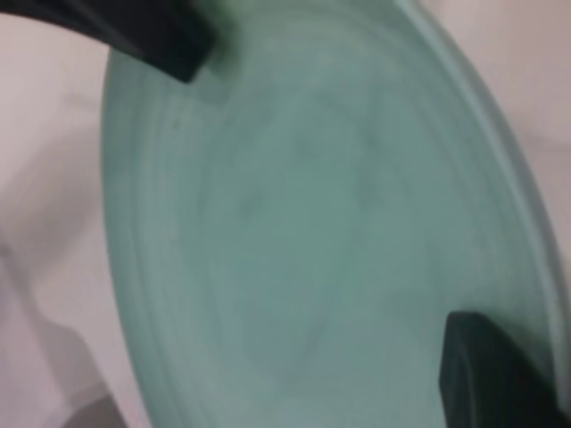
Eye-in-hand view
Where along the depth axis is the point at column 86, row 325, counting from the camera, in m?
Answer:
0.423 m
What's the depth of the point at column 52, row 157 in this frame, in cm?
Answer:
51.5 cm
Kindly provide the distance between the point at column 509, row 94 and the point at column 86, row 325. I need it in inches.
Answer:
13.4 in
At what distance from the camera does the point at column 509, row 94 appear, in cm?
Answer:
31.5 cm
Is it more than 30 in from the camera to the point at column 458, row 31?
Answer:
Nope
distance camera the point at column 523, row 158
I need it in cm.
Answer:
29.9 cm
